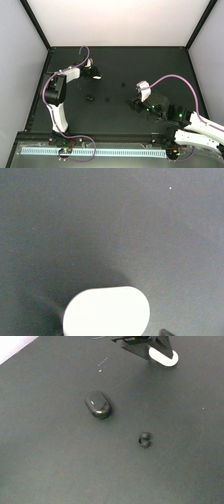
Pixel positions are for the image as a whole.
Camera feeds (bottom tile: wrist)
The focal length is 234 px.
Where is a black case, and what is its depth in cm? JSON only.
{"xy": [98, 404], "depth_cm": 44.3}
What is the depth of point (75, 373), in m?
0.542
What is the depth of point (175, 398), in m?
0.445
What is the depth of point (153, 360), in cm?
52.2
